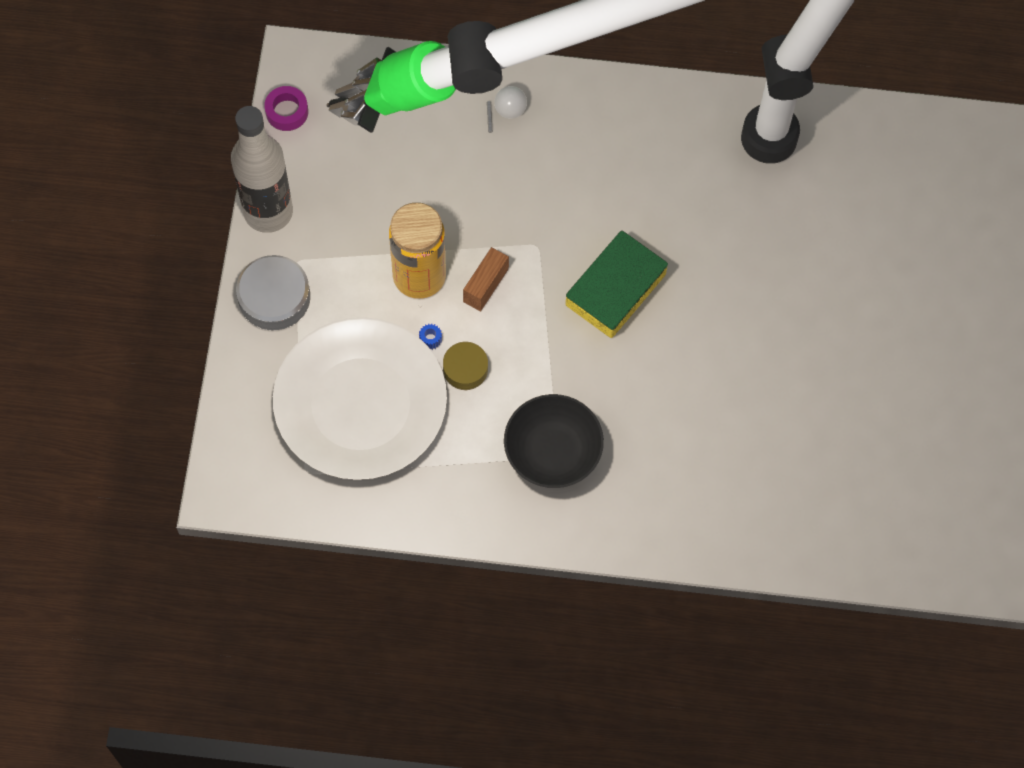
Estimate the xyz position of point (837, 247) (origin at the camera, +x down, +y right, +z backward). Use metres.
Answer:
(-0.164, 0.390, -2.626)

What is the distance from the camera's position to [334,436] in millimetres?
2524

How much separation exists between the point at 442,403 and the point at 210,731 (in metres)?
1.030

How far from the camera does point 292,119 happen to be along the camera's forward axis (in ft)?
8.722

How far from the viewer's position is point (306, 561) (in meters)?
3.433

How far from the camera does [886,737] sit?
334.2 cm

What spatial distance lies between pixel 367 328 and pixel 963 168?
29.63 inches

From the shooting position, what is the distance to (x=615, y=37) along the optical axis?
3.786m

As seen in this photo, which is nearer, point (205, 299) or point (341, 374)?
point (341, 374)

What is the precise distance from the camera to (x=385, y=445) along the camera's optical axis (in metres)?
2.520

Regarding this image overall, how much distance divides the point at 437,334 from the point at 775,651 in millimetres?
1076

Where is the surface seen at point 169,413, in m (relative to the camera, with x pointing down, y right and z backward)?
(0.047, -0.550, -3.521)

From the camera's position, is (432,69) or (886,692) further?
(886,692)

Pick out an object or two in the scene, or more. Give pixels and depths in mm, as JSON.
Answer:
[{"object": "sponge", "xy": [616, 284], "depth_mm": 2570}, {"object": "can", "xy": [273, 292], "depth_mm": 2556}]

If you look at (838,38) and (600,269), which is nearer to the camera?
(600,269)

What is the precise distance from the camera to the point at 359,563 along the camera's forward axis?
135.16 inches

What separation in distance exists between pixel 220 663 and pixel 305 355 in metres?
0.969

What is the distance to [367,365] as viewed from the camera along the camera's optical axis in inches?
100.67
